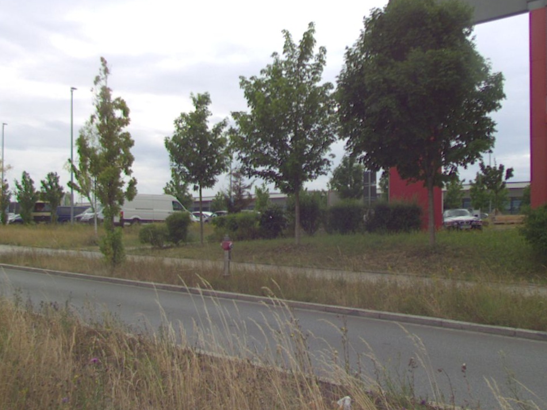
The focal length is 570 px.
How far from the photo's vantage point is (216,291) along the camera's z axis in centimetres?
1233

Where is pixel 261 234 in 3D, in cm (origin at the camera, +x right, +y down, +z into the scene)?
(-57, 138, 2726)

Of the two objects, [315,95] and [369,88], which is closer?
[369,88]

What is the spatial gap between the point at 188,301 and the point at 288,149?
1082 centimetres

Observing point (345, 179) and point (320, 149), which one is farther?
point (345, 179)

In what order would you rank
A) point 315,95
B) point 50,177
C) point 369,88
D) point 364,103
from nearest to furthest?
point 369,88 < point 364,103 < point 315,95 < point 50,177

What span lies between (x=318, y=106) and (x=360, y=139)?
3649 millimetres

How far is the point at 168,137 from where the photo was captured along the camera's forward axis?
23.5m

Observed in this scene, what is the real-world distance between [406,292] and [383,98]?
274 inches

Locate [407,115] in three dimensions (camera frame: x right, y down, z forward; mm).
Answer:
(3714, -2417, 16069)

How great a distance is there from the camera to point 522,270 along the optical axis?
15.0 meters

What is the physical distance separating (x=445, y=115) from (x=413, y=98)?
136 centimetres

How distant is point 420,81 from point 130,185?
8.69 m

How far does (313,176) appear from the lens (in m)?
21.4

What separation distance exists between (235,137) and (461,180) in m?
7.88

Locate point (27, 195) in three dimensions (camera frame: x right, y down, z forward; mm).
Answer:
(-22182, -864, 51215)

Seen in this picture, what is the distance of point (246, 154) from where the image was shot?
20702 mm

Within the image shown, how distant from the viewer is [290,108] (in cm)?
2003

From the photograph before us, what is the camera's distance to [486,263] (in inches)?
631

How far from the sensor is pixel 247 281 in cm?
1260

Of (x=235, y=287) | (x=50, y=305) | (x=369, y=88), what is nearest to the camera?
(x=50, y=305)

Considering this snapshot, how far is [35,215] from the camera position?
171 feet

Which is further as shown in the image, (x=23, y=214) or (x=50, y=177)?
(x=23, y=214)
